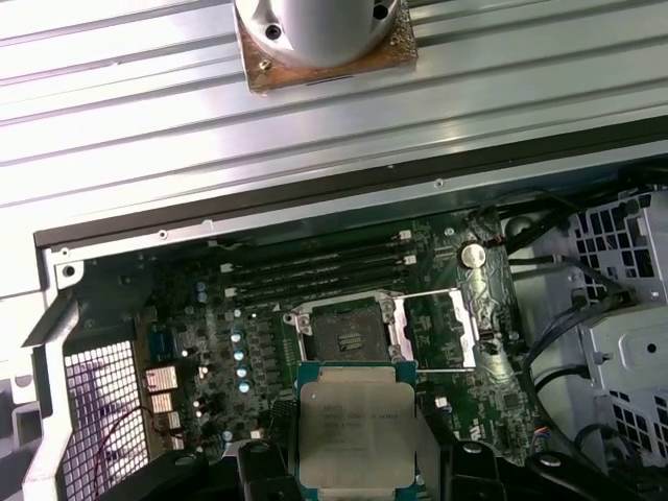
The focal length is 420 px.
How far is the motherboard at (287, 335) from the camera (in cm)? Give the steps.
Actual span: about 30.9 cm
Opposite edges: (146, 334), (522, 337)
Span in the image = sqrt((522 - 146)^2 + (337 - 334)^2) = 376 px
Distance = focal length * actual span / span in the image = 420 * 30.9 / 376 = 34.5 cm
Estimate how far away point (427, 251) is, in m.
0.348
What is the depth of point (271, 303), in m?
0.346
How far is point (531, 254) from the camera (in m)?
0.363
